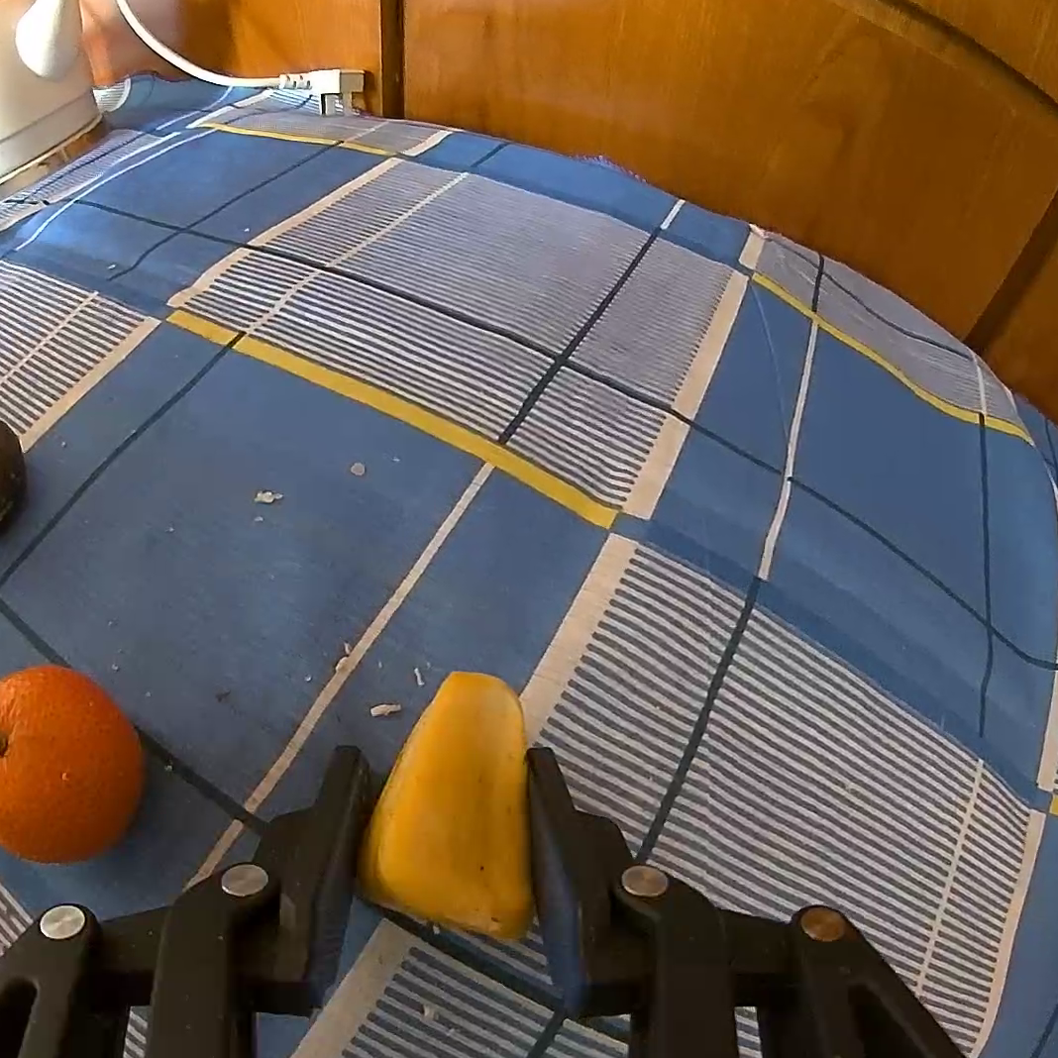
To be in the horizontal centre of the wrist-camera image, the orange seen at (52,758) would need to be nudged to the right.
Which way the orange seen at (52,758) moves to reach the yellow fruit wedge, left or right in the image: right.
